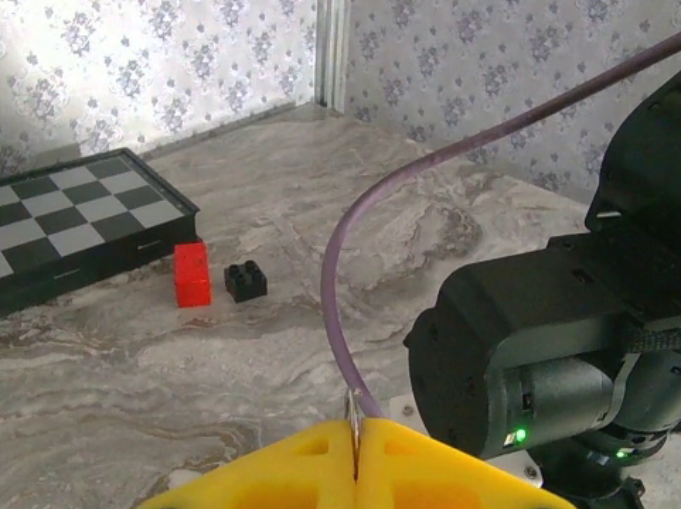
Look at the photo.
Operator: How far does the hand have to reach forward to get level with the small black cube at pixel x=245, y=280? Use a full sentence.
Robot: Along where the gripper points, the separation between its tips and the small black cube at pixel x=245, y=280 is 37.9 cm.
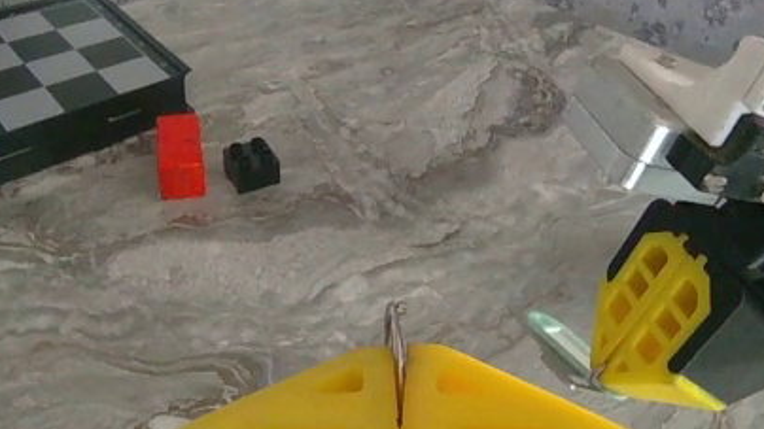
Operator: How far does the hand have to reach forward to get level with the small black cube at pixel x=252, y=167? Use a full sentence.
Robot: Along where the gripper points, the separation between its tips and the small black cube at pixel x=252, y=167 is 37.8 cm.
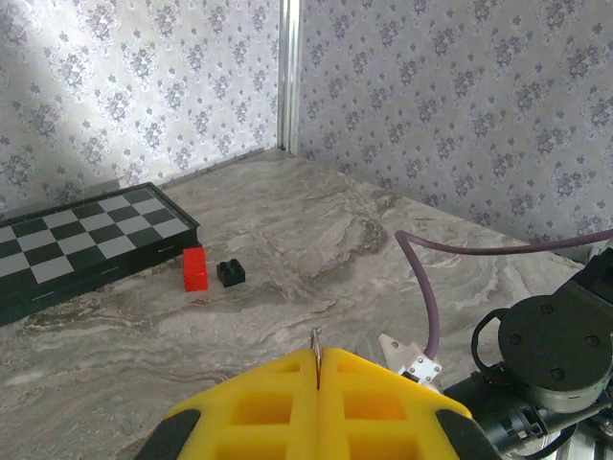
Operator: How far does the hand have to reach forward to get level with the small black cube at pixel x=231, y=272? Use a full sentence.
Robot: Along where the gripper points, the separation between its tips and the small black cube at pixel x=231, y=272 is 37.6 cm.
